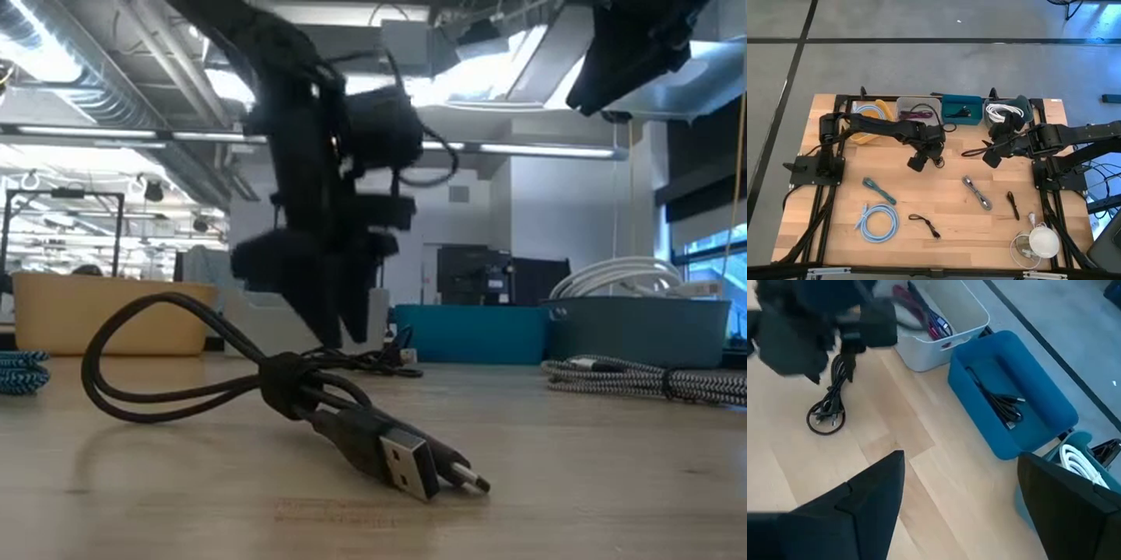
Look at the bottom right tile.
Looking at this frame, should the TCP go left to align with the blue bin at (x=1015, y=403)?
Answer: No.
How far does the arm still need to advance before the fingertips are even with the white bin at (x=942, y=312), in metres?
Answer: 0.425m.
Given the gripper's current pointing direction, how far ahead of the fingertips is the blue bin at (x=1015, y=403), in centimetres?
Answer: 30.6cm.
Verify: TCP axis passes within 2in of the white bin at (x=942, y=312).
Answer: No.
